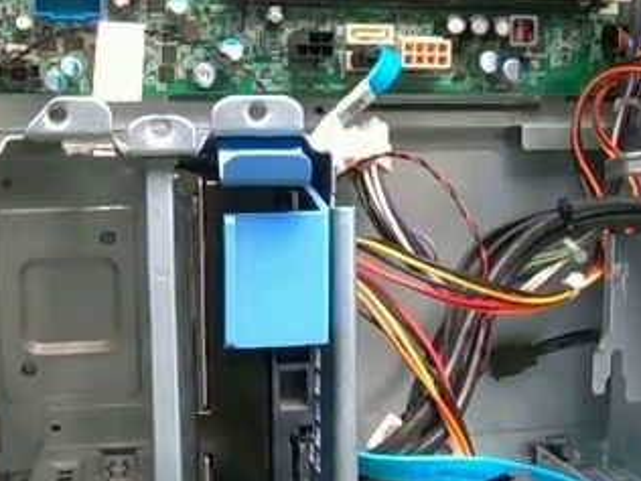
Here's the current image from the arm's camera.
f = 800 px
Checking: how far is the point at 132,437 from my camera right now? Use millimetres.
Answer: 302 millimeters
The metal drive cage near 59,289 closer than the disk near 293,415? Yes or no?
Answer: no
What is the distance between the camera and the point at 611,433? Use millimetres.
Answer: 338 millimeters
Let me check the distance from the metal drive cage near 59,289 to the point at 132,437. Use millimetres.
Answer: 63 millimeters
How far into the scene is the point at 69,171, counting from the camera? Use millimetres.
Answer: 287 millimeters
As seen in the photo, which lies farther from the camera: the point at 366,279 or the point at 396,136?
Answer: the point at 396,136
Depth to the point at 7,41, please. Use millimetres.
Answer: 264 millimeters
